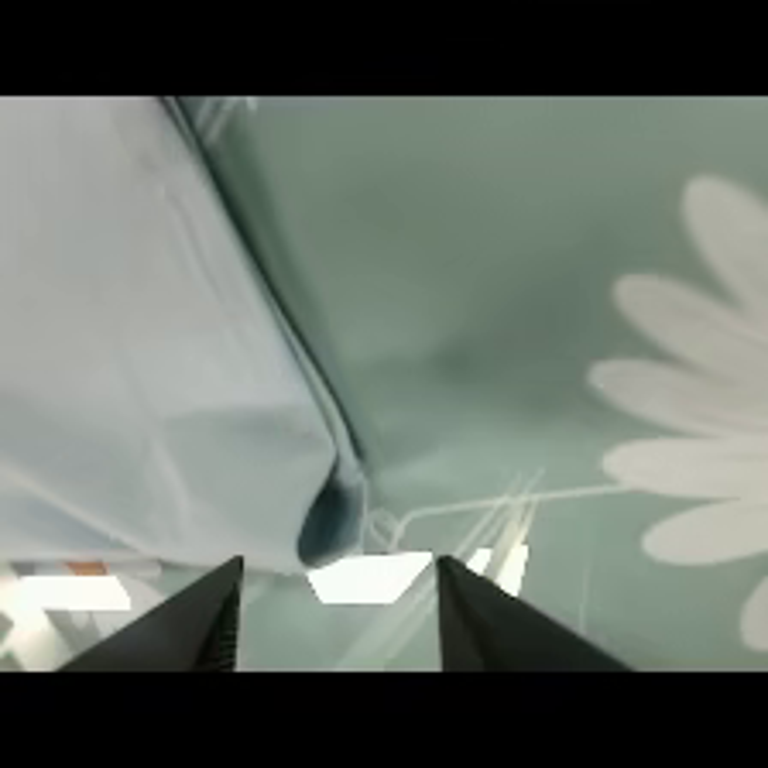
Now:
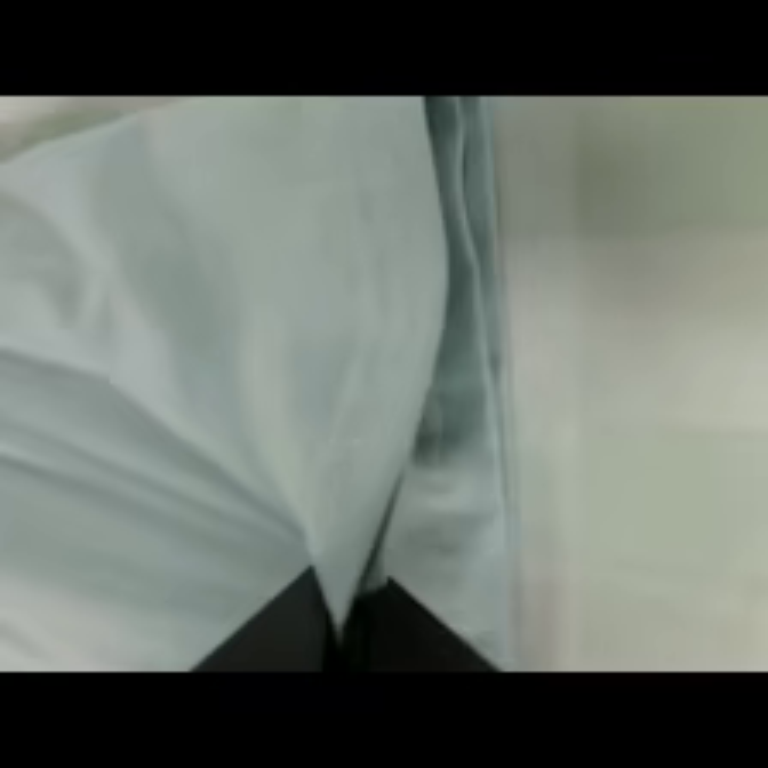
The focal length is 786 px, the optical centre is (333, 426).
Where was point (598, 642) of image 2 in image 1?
out of view
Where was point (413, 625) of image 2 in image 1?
on the gripper
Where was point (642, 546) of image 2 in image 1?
out of view
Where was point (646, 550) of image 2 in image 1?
out of view
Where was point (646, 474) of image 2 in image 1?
out of view
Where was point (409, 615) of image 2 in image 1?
on the gripper
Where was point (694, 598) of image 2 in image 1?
out of view
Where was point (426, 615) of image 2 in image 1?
on the gripper
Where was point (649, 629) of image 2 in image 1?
out of view
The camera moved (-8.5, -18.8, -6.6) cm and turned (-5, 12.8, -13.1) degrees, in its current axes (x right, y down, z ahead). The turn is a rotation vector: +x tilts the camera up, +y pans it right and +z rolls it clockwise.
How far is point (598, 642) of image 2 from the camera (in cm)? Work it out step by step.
In image 1: out of view, so can't triangulate
Depth by eye ~ 20.7 cm
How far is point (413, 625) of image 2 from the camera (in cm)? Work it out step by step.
In image 1: it moves with the camera, so can't triangulate
Depth by eye ~ 15.0 cm
